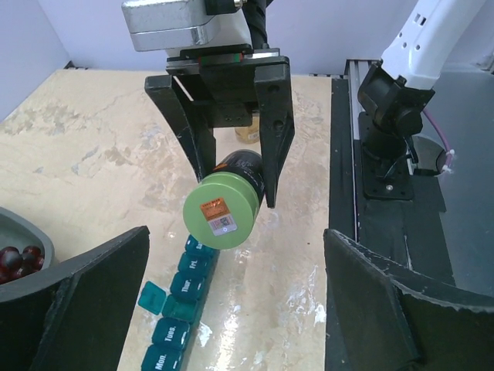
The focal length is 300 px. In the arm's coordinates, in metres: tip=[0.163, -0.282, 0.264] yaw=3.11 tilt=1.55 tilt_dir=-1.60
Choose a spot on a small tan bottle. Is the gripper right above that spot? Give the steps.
Small tan bottle: pixel (248, 134)
Spot straight below the gripper: (267, 353)
Gap right in the image: about -0.020 m
Gap up in the image: about 0.342 m
Image right, in the arm's axes = (cos(yaw), sin(yaw)) = (cos(3.11), sin(3.11)) = (-1.000, 0.032)
Image up, in the arm's axes = (-sin(yaw), cos(yaw)) = (-0.032, -1.000)
Move = gap right * image right + gap up * image up = -0.020 * (-1.000, 0.032) + 0.342 * (-0.032, -1.000) = (0.009, -0.343) m
Goal = tip + move = (0.163, -0.282) + (0.009, -0.343) = (0.172, -0.625) m
Length of the move = sqrt(0.009^2 + (-0.343)^2) = 0.343 m
Lined up (within 0.02 m)? 0.343 >= 0.02, so no
